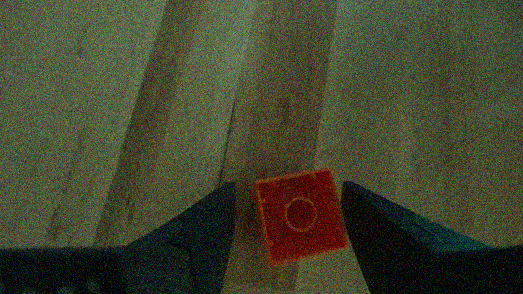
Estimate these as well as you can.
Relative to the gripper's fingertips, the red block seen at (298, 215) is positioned 0.2 cm right, 0.6 cm down and 0.7 cm back.
